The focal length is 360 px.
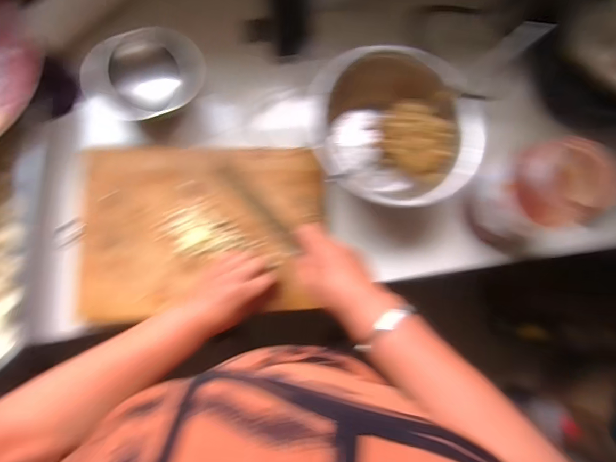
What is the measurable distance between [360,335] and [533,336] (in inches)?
46.57

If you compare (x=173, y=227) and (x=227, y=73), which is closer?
(x=173, y=227)

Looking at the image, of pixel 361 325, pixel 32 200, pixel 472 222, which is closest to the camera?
pixel 361 325

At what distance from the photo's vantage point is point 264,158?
560mm

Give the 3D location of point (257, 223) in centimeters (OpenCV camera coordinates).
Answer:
(-7.5, -1.2, 53.4)

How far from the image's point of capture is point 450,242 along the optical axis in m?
0.598

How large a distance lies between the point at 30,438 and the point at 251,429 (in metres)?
0.200

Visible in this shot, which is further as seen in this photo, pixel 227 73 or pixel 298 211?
pixel 227 73

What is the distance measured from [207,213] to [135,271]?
0.423ft

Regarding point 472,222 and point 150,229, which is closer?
point 150,229

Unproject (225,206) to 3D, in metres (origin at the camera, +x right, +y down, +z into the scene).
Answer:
(-0.123, -0.036, 0.532)

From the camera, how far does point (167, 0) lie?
577mm

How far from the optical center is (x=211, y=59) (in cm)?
62.3

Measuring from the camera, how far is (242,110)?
2.088 ft

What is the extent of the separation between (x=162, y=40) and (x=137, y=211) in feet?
0.807

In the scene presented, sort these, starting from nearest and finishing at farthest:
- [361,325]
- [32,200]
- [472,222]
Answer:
[361,325], [32,200], [472,222]

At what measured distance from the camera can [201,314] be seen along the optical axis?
1.429ft

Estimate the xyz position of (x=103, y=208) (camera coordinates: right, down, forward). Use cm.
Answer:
(-28.9, -3.1, 50.2)

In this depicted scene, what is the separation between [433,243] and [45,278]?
57.9cm

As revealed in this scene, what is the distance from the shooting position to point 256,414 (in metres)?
0.219

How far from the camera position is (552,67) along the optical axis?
649mm

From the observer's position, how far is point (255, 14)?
60.1cm

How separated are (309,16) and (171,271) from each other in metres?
0.480
